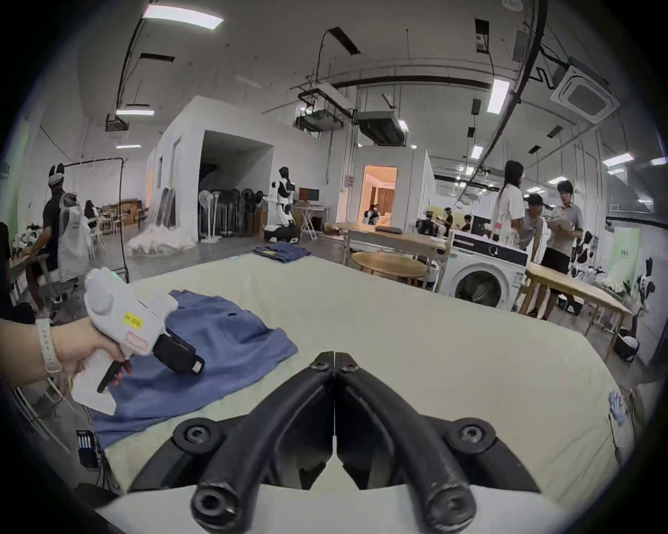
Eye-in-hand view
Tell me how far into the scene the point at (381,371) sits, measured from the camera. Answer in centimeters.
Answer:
38.3cm.
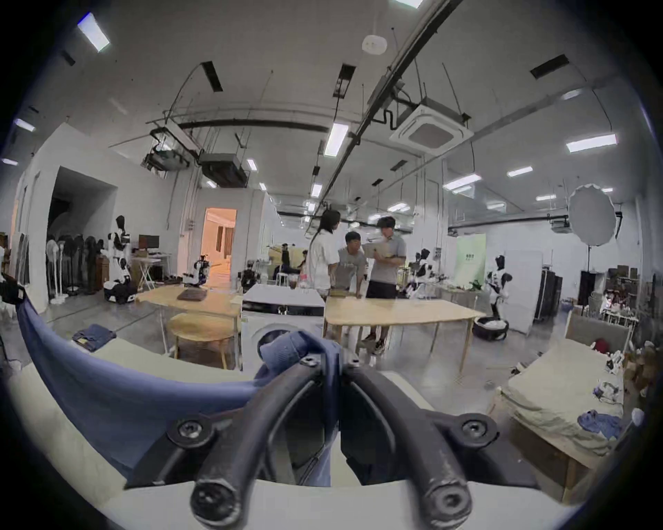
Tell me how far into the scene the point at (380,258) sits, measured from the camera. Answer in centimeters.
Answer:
219.8cm.
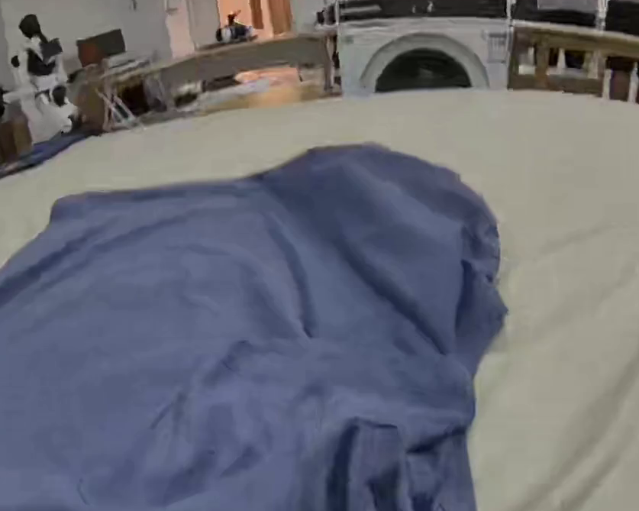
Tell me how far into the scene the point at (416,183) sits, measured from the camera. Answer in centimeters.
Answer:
37.2cm.
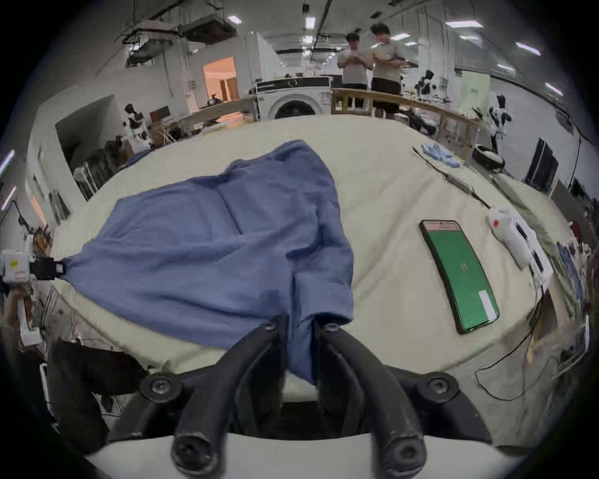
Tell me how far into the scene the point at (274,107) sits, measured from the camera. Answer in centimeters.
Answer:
117.8cm.
